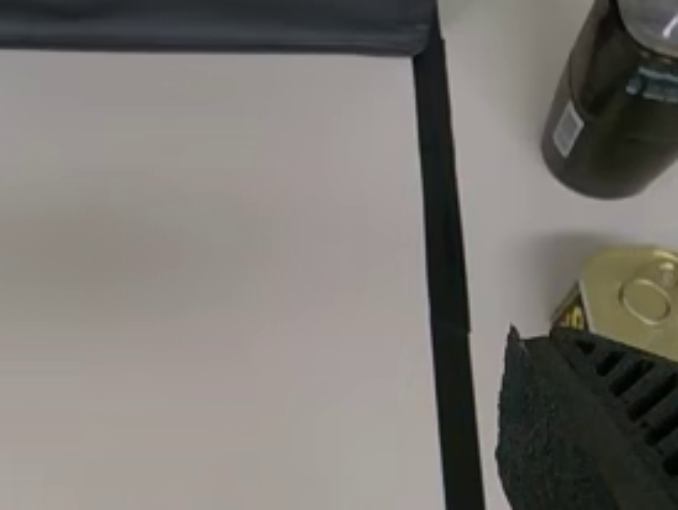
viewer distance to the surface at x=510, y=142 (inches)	21.0
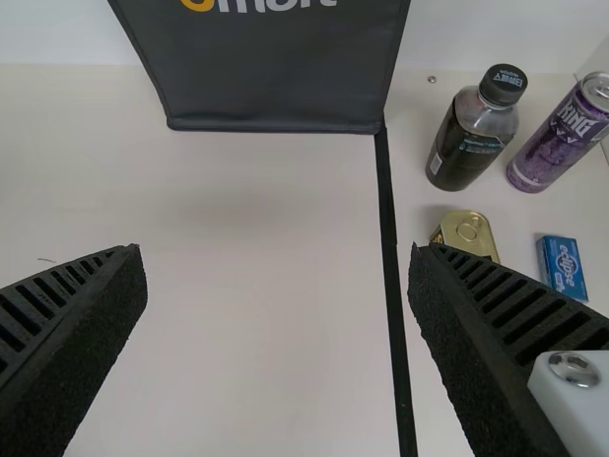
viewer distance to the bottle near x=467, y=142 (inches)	16.2
